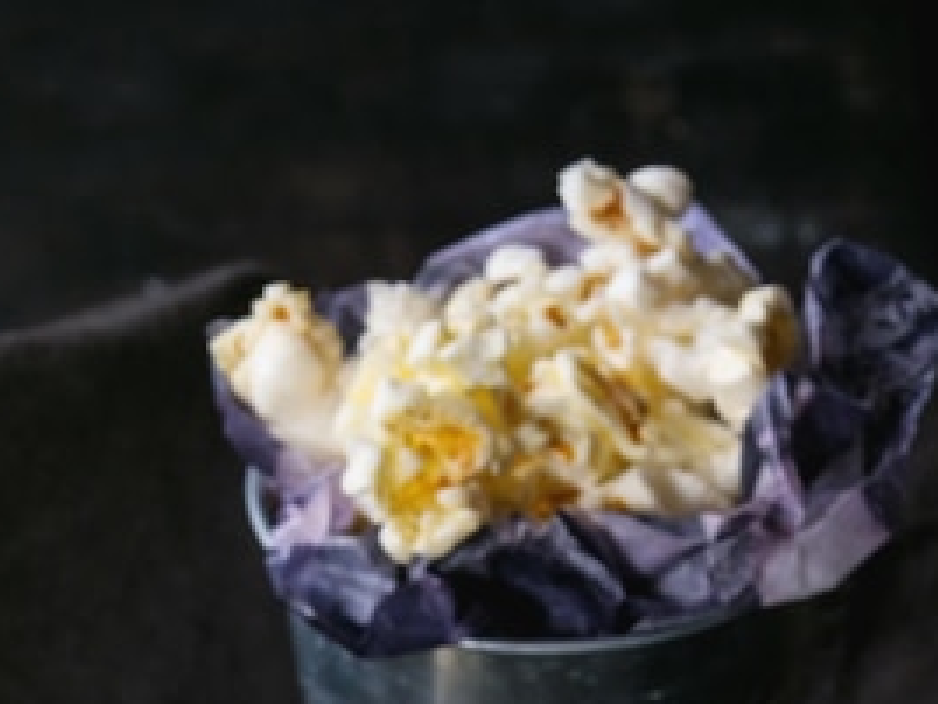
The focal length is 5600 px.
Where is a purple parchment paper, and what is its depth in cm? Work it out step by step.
Location: (607, 551)
Opposite edges: (271, 579), (929, 397)
Apparent size = sqrt((929 - 271)**2 + (579 - 397)**2) = 683 px
True size ~ 12.4 cm
Distance from the camera = focal length * true size / apparent size = 5600 * 12.4 / 683 = 101.7 cm
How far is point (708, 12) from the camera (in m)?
1.349
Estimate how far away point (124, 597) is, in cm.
112.1
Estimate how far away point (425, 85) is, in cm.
132.2
